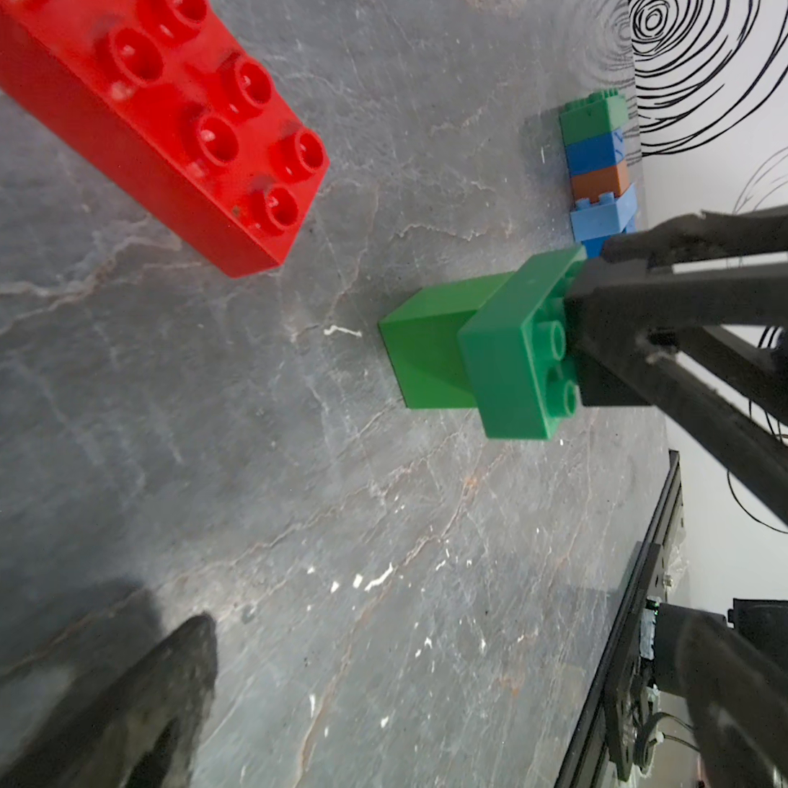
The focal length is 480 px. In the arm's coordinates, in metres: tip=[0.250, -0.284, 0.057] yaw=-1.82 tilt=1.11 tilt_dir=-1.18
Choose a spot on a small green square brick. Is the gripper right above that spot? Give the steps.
Small green square brick: pixel (590, 116)
Spot straight below the gripper: (275, 587)
Error right in the picture: about 0.223 m
Error up in the picture: about 0.220 m
Picture right, in the arm's axes = (cos(yaw), sin(yaw)) = (cos(-1.82), sin(-1.82)) = (-0.247, -0.969)
Picture up, in the arm's axes = (-sin(yaw), cos(yaw)) = (0.969, -0.247)
Move = error right * picture right + error up * picture up = 0.223 * (-0.247, -0.969) + 0.220 * (0.969, -0.247) = (0.158, -0.270) m
Target = tip + move = (0.250, -0.284) + (0.158, -0.270) = (0.408, -0.554) m
Distance to move = sqrt(0.158^2 + (-0.270)^2) = 0.313 m
Lined up (within 0.02 m)? 0.313 >= 0.02, so no
